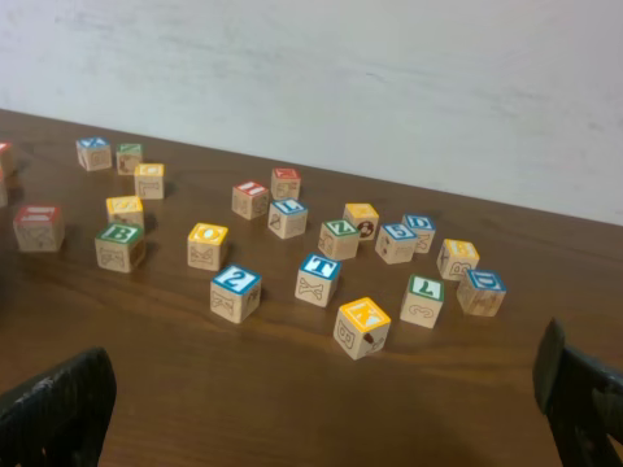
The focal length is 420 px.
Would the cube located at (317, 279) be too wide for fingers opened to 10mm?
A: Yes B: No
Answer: A
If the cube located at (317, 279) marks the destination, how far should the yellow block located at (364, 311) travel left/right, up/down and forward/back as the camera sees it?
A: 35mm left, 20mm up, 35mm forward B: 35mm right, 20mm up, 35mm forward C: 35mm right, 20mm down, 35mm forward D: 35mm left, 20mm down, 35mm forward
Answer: A
